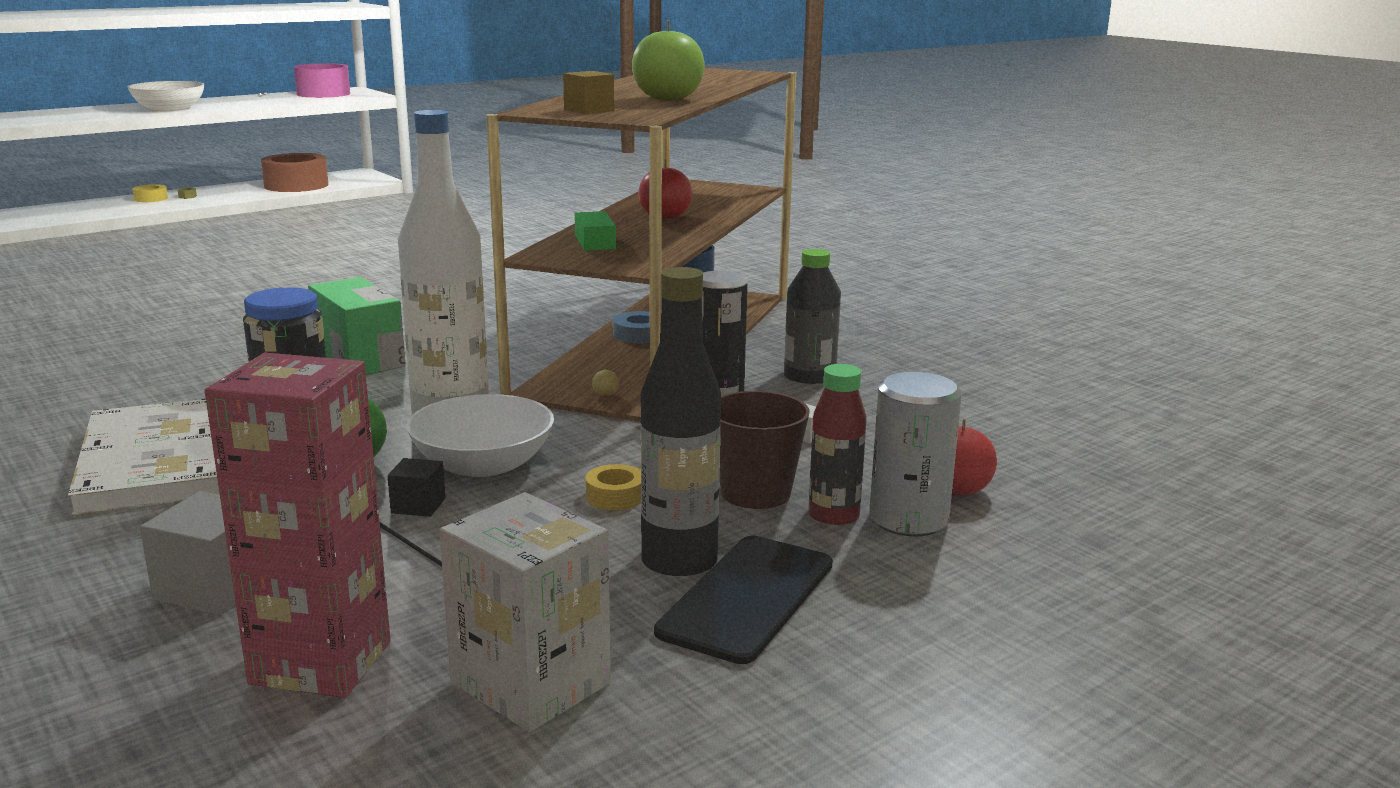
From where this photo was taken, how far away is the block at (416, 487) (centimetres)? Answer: 99.7 centimeters
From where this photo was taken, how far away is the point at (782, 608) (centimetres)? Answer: 86.4 centimeters
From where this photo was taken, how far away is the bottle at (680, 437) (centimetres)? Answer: 87.8 centimeters
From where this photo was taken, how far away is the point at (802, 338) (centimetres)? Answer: 129.0 centimeters
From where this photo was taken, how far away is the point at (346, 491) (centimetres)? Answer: 74.7 centimeters
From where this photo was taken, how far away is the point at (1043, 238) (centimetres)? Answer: 192.5 centimeters
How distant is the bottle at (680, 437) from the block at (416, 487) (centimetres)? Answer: 25.4 centimeters
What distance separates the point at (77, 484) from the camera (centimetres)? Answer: 101.0 centimeters
